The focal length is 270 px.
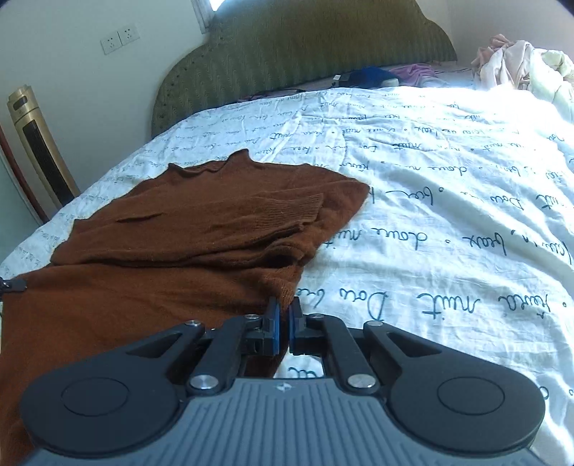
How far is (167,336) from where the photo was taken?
7.6 centimetres

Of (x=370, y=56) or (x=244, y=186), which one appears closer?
(x=244, y=186)

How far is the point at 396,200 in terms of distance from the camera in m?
0.244

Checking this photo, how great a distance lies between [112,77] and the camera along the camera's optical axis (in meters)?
0.832

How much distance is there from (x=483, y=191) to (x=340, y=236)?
160 mm

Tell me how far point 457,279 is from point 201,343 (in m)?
0.167

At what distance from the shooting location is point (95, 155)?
971 millimetres

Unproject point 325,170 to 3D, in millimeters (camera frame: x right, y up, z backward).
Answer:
(51, 83, -312)

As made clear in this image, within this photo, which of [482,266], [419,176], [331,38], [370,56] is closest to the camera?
[482,266]

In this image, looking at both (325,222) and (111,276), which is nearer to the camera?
(325,222)

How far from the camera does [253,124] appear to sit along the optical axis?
560 millimetres

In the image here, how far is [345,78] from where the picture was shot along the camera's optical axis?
91.6cm

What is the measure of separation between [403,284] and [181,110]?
1158mm

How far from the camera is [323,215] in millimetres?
231

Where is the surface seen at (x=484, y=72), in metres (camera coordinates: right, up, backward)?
(0.601, 0.501, -0.506)

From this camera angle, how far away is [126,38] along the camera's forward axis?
0.762 meters

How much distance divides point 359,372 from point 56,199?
1.201 m

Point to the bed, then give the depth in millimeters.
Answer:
[448, 222], 202 millimeters

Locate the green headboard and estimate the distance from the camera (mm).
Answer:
(305, 50), 1063 mm
